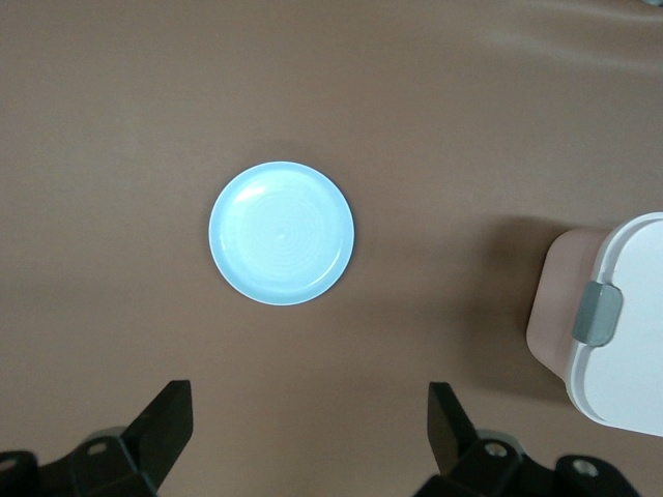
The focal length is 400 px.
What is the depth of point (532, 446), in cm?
59.9
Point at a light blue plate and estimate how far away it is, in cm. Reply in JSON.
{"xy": [282, 228], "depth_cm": 53.1}
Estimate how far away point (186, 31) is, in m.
0.499
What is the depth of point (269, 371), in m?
0.557
